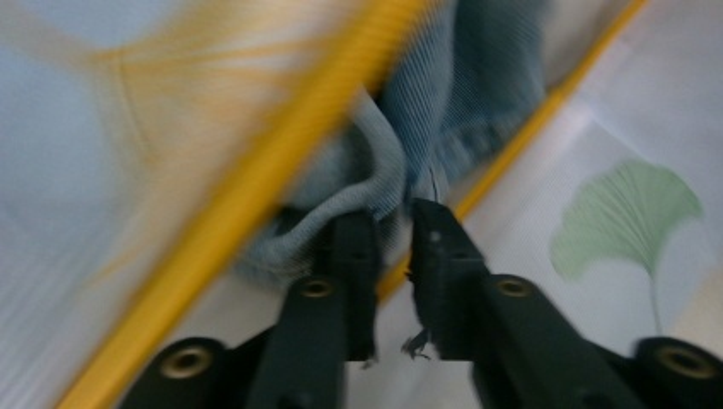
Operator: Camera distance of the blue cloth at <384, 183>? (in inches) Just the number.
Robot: 4.2
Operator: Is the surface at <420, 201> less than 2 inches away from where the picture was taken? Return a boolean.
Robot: false
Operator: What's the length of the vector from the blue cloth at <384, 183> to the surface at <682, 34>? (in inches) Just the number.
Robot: 7.3
